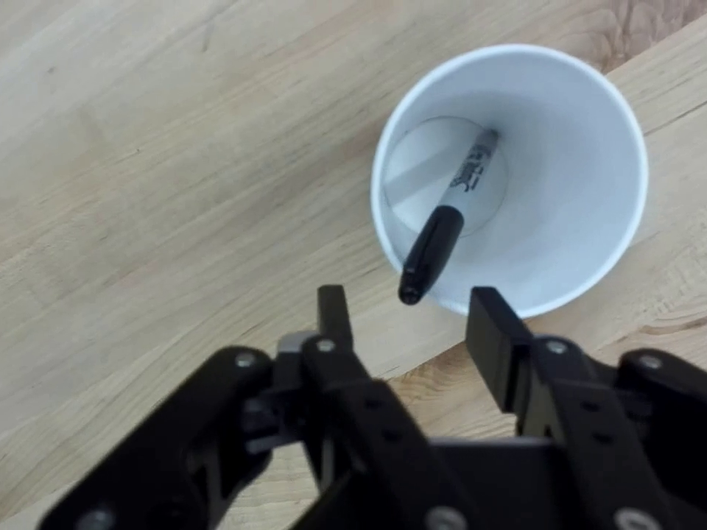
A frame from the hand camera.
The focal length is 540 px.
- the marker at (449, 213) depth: 19.8 centimeters
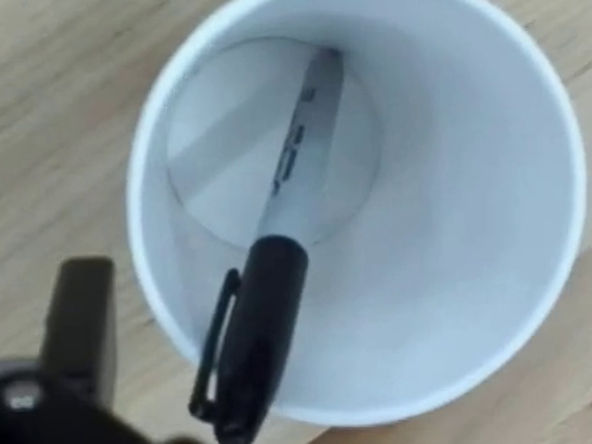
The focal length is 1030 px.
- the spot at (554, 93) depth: 19.9 centimeters
